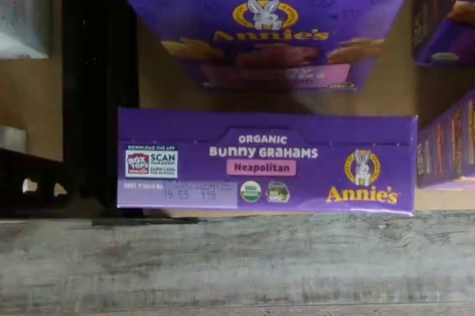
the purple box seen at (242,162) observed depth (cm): 22.7
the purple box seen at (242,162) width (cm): 4.4
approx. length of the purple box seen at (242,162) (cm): 13.5
